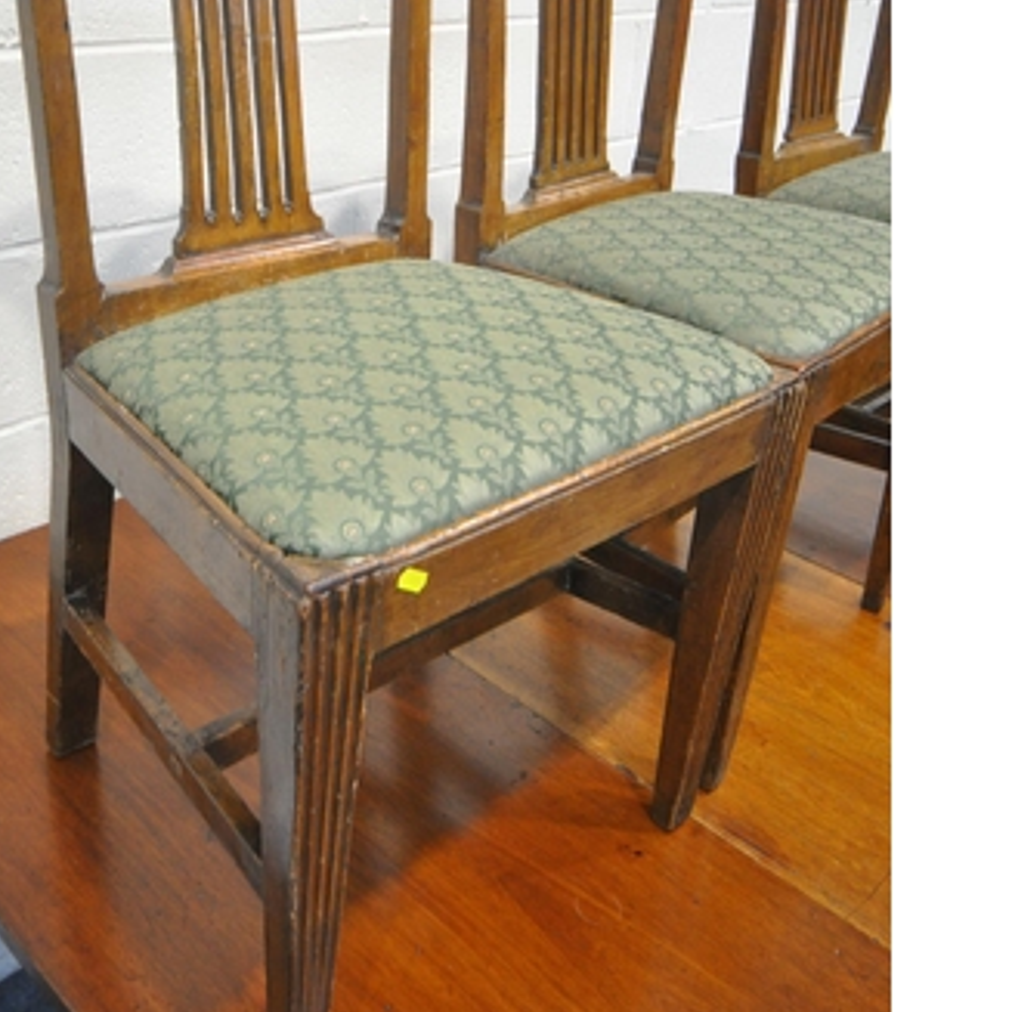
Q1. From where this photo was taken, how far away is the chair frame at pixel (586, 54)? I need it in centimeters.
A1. About 162.7 centimeters.

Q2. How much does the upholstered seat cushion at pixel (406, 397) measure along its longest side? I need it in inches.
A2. About 17.9 inches.

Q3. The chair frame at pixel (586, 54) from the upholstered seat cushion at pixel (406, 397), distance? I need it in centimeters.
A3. About 63.0 centimeters.

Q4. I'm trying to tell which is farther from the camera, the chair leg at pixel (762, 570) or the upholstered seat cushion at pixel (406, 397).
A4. The chair leg.

